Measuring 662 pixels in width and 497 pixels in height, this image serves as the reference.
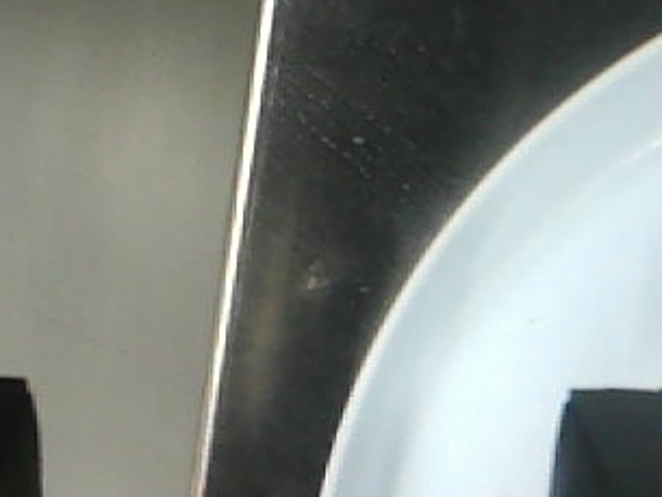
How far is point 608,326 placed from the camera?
15.1 centimetres

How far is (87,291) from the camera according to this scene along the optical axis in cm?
103.9

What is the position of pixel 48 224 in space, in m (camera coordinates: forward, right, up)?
(1.045, -0.278, 0.024)

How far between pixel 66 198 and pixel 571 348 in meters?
0.942

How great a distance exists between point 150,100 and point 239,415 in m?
0.909

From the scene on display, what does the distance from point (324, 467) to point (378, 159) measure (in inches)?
1.85

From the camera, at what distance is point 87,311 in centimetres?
103.8

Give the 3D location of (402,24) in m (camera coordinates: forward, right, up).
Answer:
(0.162, 0.011, 0.034)

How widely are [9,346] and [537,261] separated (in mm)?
961

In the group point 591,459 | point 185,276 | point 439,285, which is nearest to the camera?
point 591,459

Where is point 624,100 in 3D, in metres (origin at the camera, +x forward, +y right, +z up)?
(0.145, 0.039, 0.020)

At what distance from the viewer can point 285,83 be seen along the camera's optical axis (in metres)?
0.163

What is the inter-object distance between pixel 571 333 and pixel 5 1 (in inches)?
39.72

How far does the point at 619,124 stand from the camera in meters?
0.147

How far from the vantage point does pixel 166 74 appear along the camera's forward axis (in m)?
1.041

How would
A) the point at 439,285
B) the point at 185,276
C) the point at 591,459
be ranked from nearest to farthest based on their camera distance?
the point at 591,459 → the point at 439,285 → the point at 185,276

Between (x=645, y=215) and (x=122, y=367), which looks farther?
(x=122, y=367)

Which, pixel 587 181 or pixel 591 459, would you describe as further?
pixel 587 181

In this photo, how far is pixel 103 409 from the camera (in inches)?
40.66

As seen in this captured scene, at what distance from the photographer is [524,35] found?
0.160 metres

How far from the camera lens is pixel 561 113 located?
142mm

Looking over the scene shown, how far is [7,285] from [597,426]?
1.004 metres

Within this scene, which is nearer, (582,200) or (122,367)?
(582,200)
